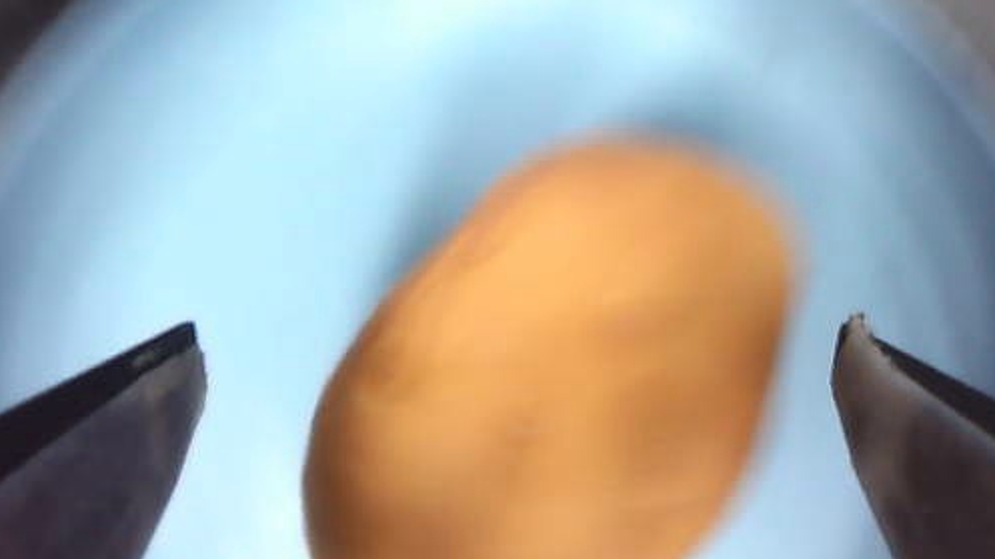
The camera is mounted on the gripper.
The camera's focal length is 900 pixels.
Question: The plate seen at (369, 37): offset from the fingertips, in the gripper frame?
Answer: 0.031 meters left, then 0.032 meters up, then 0.064 meters forward

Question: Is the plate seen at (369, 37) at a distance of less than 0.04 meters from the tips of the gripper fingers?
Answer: No

